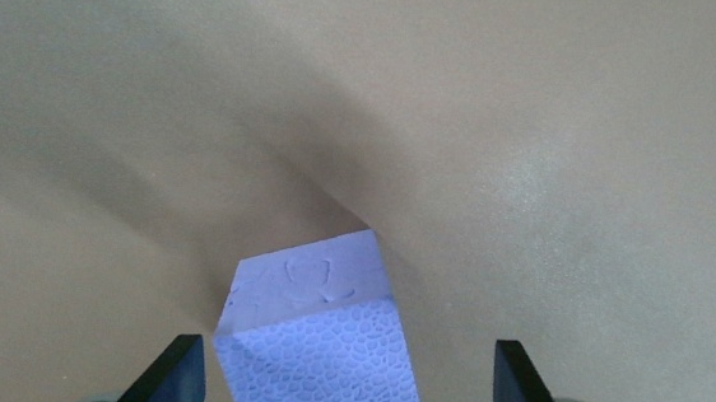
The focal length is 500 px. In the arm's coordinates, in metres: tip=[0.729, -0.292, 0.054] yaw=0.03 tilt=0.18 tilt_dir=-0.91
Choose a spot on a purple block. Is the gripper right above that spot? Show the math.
Purple block: pixel (310, 342)
Spot straight below the gripper: (350, 363)
Error right in the image ~ -0.012 m
Error up in the image ~ 0.010 m
Image right, in the arm's axes = (cos(yaw), sin(yaw)) = (cos(0.03), sin(0.03)) = (1.000, 0.030)
Image up, in the arm's axes = (-sin(yaw), cos(yaw)) = (-0.030, 1.000)
Move = error right * image right + error up * image up = -0.012 * (1.000, 0.030) + 0.010 * (-0.030, 1.000) = (-0.012, 0.010) m
Goal = tip + move = (0.729, -0.292) + (-0.012, 0.010) = (0.717, -0.282) m
Length of the move = sqrt((-0.012)**2 + 0.010**2) = 0.016 m
Lined up (within 0.02 m)? 0.016 < 0.02, so yes
